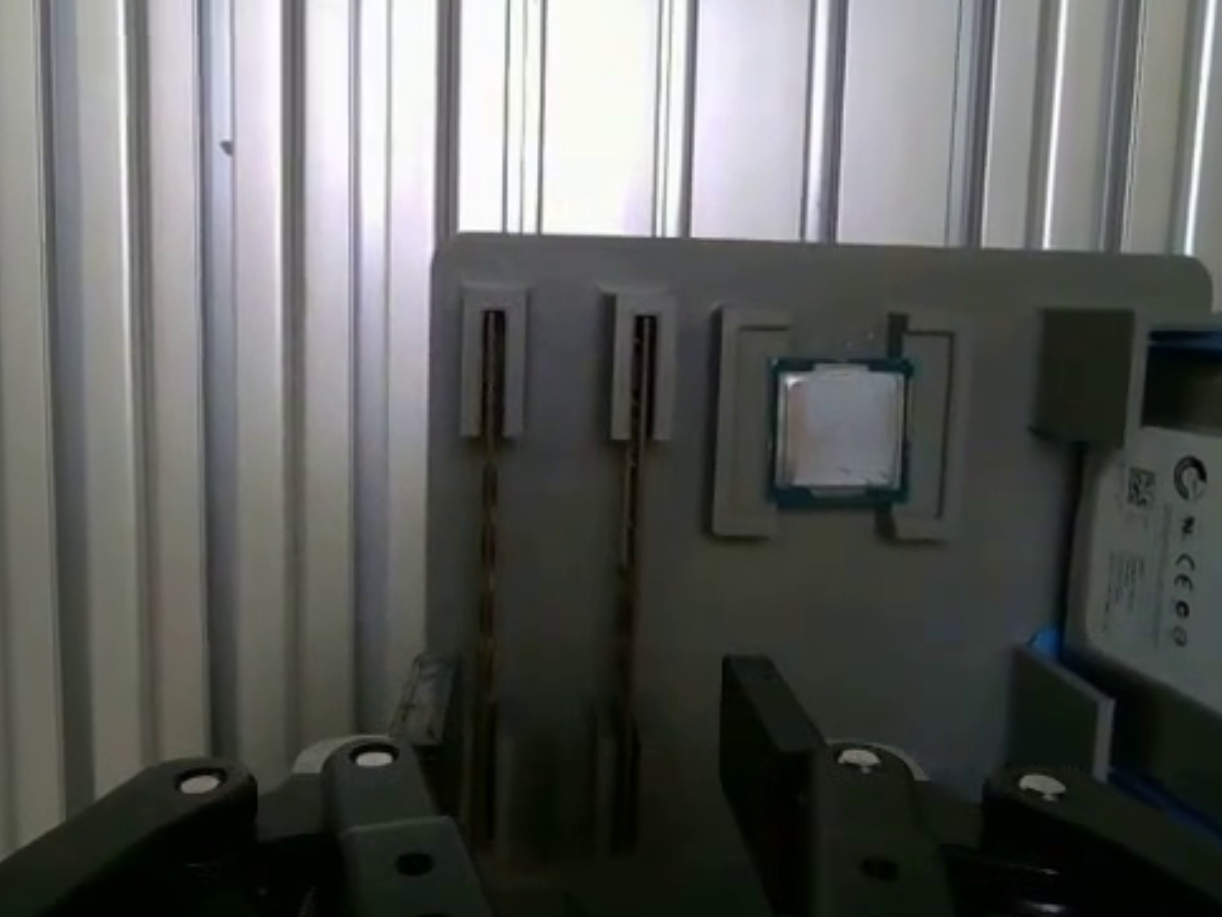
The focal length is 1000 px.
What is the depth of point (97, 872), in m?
0.087
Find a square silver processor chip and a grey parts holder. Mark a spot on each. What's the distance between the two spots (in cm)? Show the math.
Square silver processor chip: at (842, 410), depth ≈ 24.8 cm
Grey parts holder: at (892, 615), depth ≈ 26.6 cm
Gap in the image plane ≈ 5.8 cm
Depth gap = 26.6 - 24.8 = 1.8 cm
Straight-line distance = √(gap in the image plane² + depth gap²) = √(5.8² + 1.8²) = 6.1 cm
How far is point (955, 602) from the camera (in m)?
0.266
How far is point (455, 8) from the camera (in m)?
0.254
